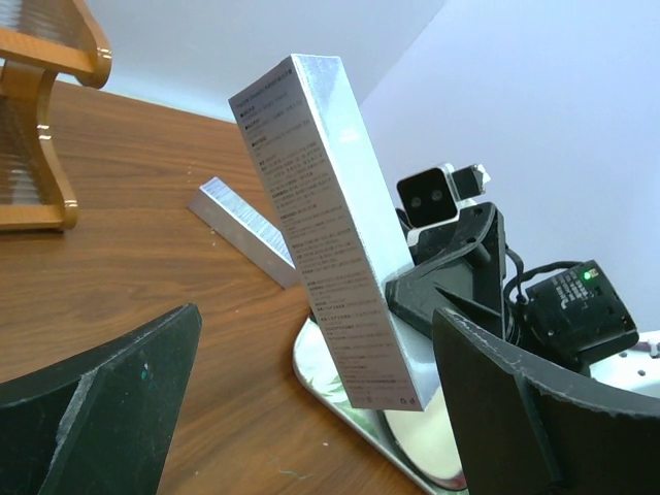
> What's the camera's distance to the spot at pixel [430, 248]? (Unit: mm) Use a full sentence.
The spot at pixel [430, 248] lies at roughly 277 millimetres from the camera.
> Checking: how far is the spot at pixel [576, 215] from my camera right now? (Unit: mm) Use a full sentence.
Looking through the camera, the spot at pixel [576, 215] is about 717 millimetres away.
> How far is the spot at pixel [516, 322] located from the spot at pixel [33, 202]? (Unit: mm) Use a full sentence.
A string stretched from the spot at pixel [516, 322] to the spot at pixel [33, 202] would measure 433 millimetres.
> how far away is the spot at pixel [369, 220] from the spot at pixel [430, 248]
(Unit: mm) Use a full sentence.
The 3D distance between the spot at pixel [430, 248] and the spot at pixel [369, 220] comes to 108 millimetres.
